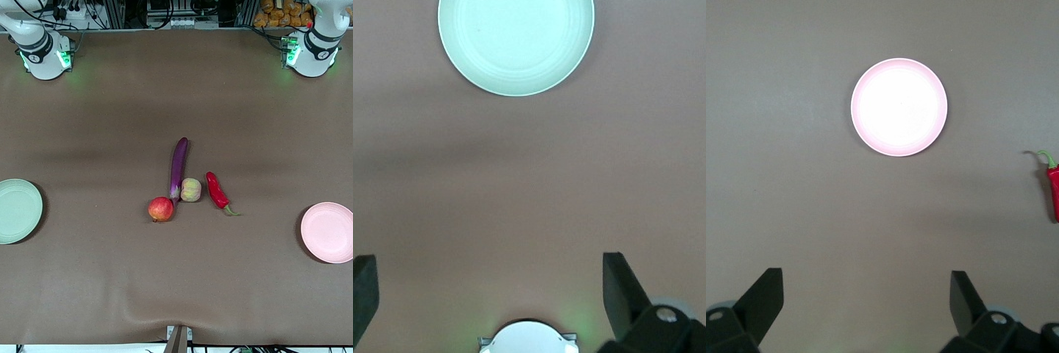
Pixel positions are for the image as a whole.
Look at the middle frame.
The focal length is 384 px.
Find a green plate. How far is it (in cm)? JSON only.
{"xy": [515, 16], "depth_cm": 56.4}
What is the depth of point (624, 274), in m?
0.127
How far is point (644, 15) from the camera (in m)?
0.559
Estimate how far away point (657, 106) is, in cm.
59.2
